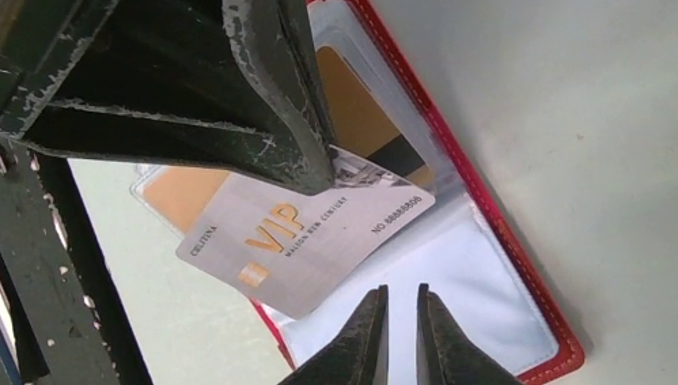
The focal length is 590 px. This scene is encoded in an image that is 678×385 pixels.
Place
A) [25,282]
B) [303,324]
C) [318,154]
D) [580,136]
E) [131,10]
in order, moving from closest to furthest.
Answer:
1. [131,10]
2. [318,154]
3. [580,136]
4. [303,324]
5. [25,282]

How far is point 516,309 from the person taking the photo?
0.630ft

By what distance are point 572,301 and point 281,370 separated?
119 mm

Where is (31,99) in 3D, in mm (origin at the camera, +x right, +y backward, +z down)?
(-55, -115, -17)

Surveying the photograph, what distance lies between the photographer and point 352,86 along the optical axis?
0.181 metres

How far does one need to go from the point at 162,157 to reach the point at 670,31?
0.147 m

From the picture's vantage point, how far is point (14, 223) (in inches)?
10.88

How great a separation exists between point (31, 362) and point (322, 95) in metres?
0.221

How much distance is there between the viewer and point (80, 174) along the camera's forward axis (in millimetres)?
260

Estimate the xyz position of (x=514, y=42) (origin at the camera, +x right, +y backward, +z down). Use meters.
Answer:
(0.056, -0.184, -0.047)

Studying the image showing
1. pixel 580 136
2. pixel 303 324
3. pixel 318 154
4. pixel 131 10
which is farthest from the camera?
pixel 303 324

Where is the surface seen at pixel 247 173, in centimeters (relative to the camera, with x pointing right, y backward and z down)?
(-2.4, -16.5, -0.5)

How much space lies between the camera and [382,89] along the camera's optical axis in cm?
18.4

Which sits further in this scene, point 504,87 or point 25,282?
point 25,282

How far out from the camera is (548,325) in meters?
0.188

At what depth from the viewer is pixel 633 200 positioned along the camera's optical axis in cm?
17.7

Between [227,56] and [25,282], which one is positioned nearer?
[227,56]

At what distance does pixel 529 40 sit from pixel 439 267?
80mm

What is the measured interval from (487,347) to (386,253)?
0.049 meters

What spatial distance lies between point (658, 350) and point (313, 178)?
0.127 meters

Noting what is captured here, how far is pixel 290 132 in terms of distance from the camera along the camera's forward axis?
0.143 meters

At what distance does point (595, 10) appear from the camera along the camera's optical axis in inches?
6.82

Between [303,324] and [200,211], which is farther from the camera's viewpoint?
[303,324]
